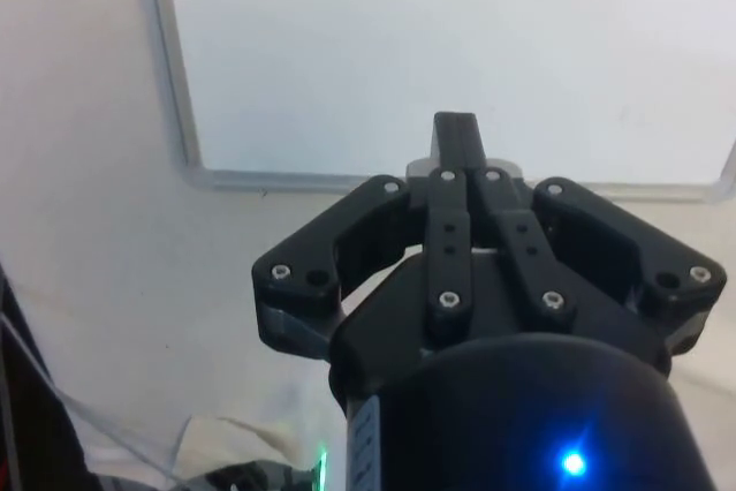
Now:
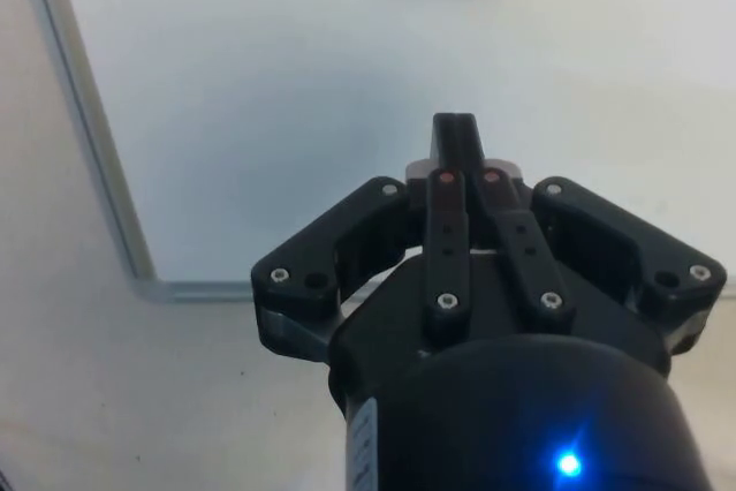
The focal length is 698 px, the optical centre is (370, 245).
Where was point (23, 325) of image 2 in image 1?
[82, 207]
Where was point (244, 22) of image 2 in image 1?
out of view
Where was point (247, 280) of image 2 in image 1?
[277, 171]
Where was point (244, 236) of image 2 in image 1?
[278, 129]
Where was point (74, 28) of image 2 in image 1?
out of view
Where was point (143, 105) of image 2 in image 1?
[206, 3]
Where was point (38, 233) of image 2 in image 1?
[106, 118]
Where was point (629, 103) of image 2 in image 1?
[601, 17]
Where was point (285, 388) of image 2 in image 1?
hidden
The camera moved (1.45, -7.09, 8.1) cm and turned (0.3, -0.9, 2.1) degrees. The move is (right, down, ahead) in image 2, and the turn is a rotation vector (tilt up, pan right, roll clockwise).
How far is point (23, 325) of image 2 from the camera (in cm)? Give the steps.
In image 1: (82, 207)
Lens distortion: small
With the camera's turn undone = (82, 207) rotated by (-0.3, 0.9, -2.1) degrees = (94, 221)
Disparity in y = 221 - 325 = -104 px
Pixels from centre = 221 - 245 = -24 px
Depth = (focal length * move down - pixels from centre * move ahead) / disparity = (698 * (-7.09) - (-24) * 8.1) / (-104) = (-4948.82 - (-194.4)) / (-104) = -4754.42 / (-104) = 45.7 cm
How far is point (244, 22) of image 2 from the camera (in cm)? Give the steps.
In image 1: out of view, so can't triangulate
Estimated depth: about 31.7 cm
